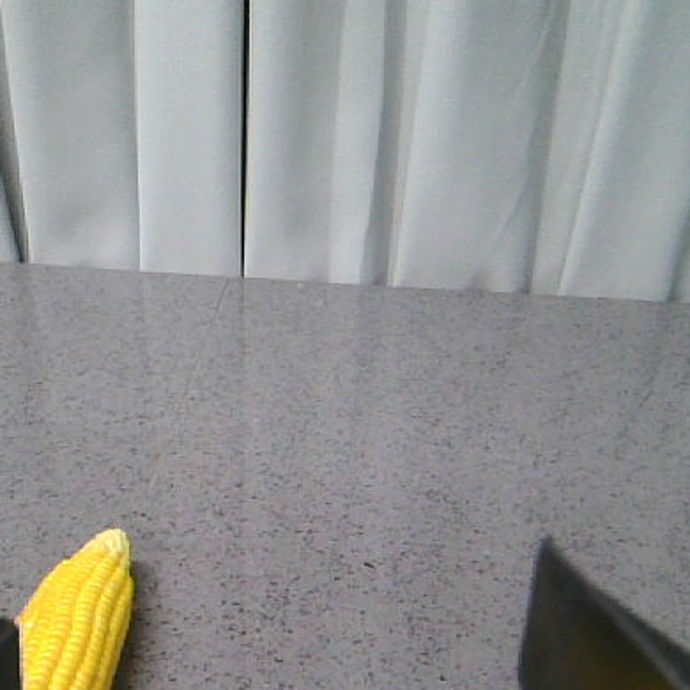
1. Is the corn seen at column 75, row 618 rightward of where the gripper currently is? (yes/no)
no
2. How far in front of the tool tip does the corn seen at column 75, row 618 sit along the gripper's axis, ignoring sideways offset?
About 19.5 centimeters.
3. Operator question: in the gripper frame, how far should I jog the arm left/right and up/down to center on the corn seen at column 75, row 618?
Left by 7.3 centimeters, then down by 12.9 centimeters.
